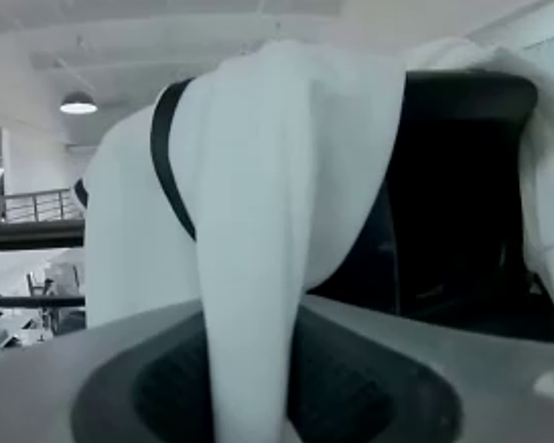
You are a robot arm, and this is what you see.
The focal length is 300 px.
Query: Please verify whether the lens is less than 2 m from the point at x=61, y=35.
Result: no
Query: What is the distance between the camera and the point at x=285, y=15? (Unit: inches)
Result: around 165.3 in
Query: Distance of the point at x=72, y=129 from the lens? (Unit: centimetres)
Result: around 585.0 cm
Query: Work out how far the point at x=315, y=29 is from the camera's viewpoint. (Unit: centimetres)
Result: around 480.2 cm
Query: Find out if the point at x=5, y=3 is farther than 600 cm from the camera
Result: no
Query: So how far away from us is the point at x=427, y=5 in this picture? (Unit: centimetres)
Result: around 281.5 cm
